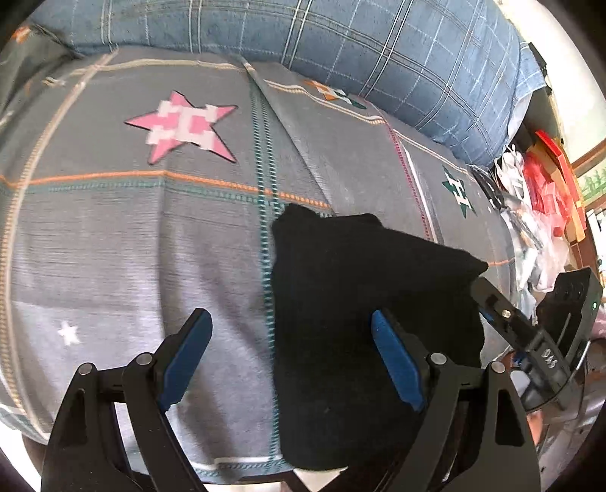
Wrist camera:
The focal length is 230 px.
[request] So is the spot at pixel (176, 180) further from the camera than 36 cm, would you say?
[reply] Nope
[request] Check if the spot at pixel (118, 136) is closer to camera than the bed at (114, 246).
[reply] Nope
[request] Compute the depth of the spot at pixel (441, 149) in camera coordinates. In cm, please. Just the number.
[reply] 38.2
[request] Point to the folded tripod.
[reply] Can't see any folded tripod
